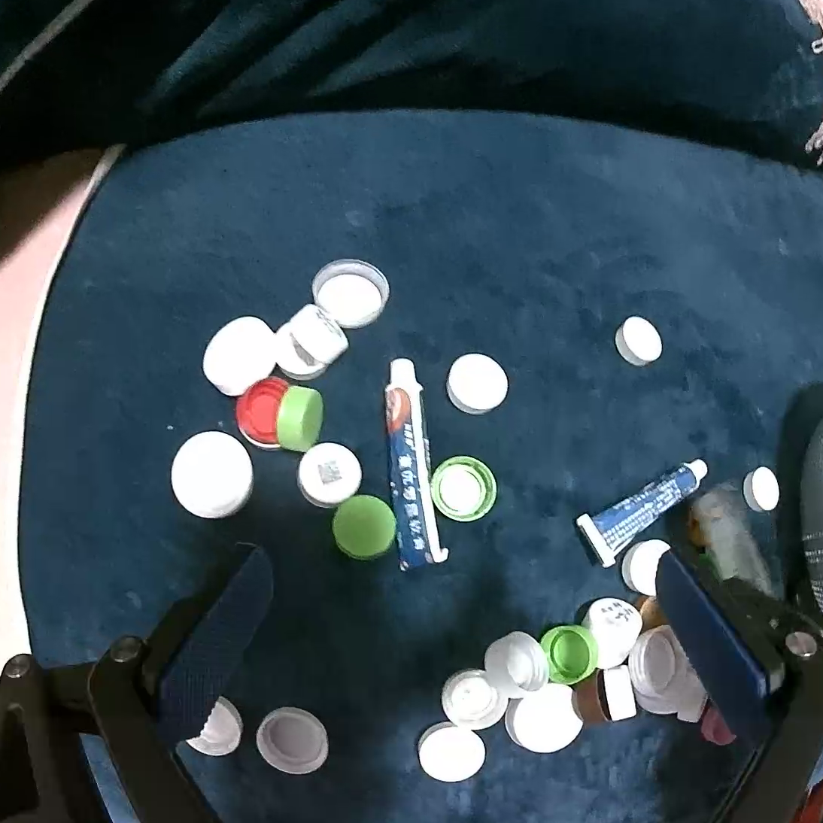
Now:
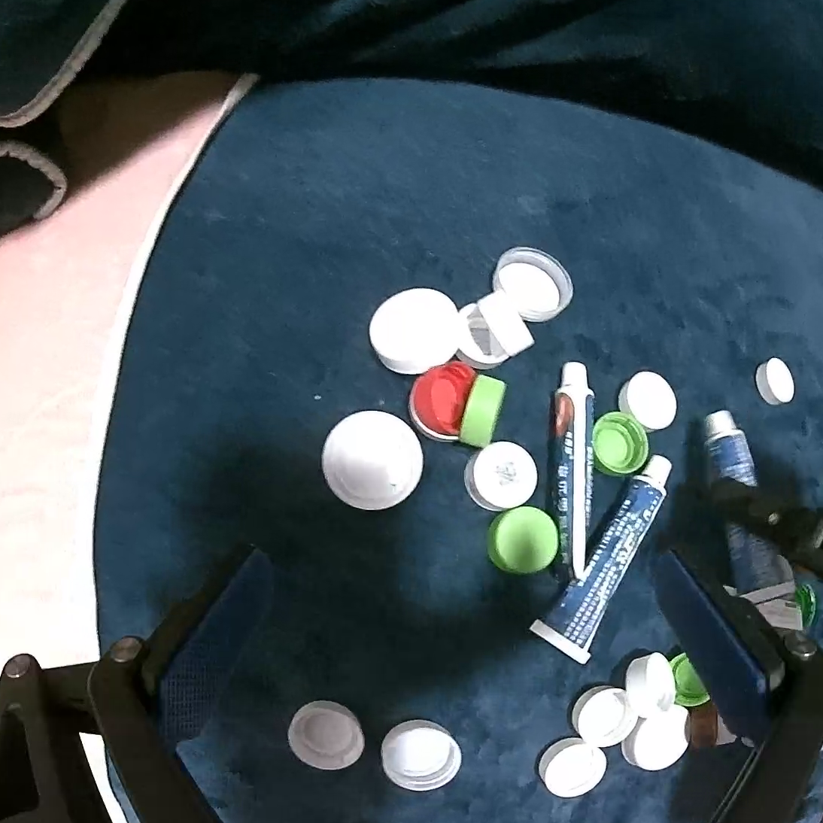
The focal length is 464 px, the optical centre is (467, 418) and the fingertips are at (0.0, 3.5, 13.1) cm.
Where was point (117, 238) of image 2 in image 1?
[16, 317]
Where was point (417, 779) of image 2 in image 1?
[291, 764]
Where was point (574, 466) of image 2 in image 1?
[416, 456]
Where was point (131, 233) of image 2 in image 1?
[24, 311]
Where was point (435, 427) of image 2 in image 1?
[259, 438]
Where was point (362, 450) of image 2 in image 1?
[201, 467]
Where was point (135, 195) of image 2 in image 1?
[26, 276]
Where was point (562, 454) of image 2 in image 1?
[402, 446]
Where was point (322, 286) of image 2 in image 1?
[173, 331]
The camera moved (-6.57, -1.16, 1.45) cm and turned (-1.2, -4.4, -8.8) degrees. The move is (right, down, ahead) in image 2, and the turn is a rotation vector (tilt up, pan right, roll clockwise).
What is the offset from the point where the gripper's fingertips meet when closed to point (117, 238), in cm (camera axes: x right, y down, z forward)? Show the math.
In image 1: (16, 317)
Lens distortion: too large to triangulate
Estimated depth ≈ 18.0 cm
Right of the camera ≈ -18.6 cm
Down from the camera ≈ -9.5 cm
Offset = (right, down, depth) - fingertips = (-18.6, -9.5, 18.0) - (0.0, 3.5, 13.1) = (-18.6, -13.0, 4.9) cm
Between the fingers? no
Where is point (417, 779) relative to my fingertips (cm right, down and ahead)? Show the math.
In image 1: (291, 764)
Lens distortion: too large to triangulate
Estimated depth ≈ 15.0 cm
Right of the camera ≈ -2.1 cm
Down from the camera ≈ 15.2 cm
Offset = (right, down, depth) - fingertips = (-2.1, 15.2, 15.0) - (0.0, 3.5, 13.1) = (-2.1, 11.7, 1.9) cm
Between the fingers? no
